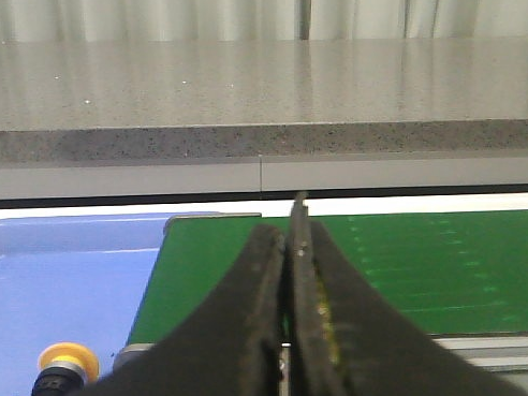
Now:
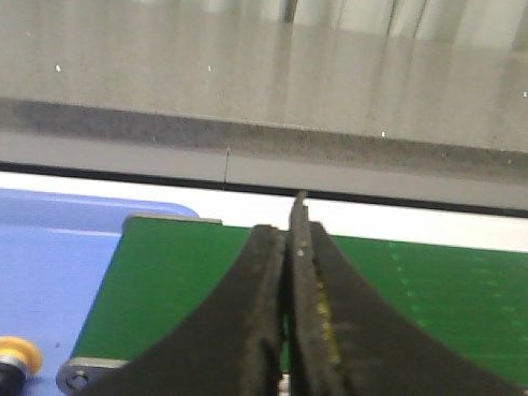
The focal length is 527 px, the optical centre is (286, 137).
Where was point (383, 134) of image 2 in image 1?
[414, 119]
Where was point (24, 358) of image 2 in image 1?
[81, 364]
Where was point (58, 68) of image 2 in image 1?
[87, 101]
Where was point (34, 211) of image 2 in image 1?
[78, 233]
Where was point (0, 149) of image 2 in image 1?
[40, 183]
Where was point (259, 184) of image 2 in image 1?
[295, 186]
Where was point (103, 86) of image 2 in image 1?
[132, 111]
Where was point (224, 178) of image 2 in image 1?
[260, 187]
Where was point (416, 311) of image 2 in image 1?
[475, 273]
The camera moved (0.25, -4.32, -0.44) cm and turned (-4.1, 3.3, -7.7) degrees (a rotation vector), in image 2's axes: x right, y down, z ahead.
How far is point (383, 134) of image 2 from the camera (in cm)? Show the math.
Same point in image 1: (414, 119)
Lens distortion: small
Corrected for the turn = (414, 119) rotated by (4.1, -3.3, 7.7) degrees = (387, 97)
Disparity in y = 97 - 134 = -37 px
Pixels from centre = 97 - 137 = -40 px
Depth = (focal length × move down - pixels from centre × move ahead) / disparity = (527 × (-4.32) - (-40) × (-0.44)) / (-37) = (-2276.64 - 17.6) / (-37) = -2294.24 / (-37) = 62.0 cm
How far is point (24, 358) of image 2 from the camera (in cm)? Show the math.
Same point in image 1: (81, 364)
Lens distortion: small
Corrected for the turn = (81, 364) rotated by (4.1, -3.3, 7.7) degrees = (25, 295)
Disparity in y = 295 - 358 = -63 px
Pixels from centre = 295 - 137 = 158 px
Depth = (focal length × move down - pixels from centre × move ahead) / disparity = (527 × (-4.32) - 158 × (-0.44)) / (-63) = (-2276.64 - (-69.52)) / (-63) = -2207.12 / (-63) = 35.0 cm
